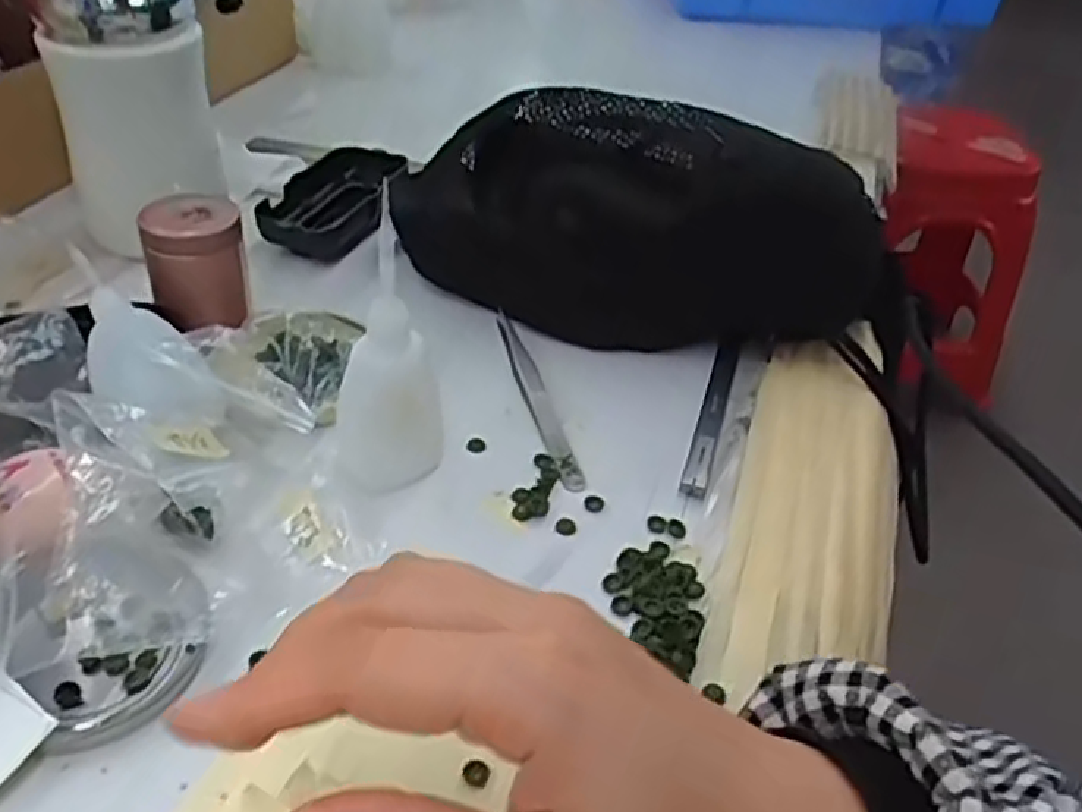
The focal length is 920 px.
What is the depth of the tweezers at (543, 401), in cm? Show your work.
Opposite edges: (498, 311), (578, 491)
Actual size across the line of sight ≈ 9.3 cm
Size in the image = √((578 − 498)² + (491 − 311)²) = 197 px
Distance = focal length × actual size ÷ size in the image = 920 × 9.3 ÷ 197 = 43.4 cm
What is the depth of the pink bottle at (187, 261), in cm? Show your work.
Opposite edges: (191, 193), (191, 330)
Actual size across the line of sight ≈ 6.5 cm
Size in the image = 330 − 193 = 137 px
Distance = focal length × actual size ÷ size in the image = 920 × 6.5 ÷ 137 = 43.6 cm
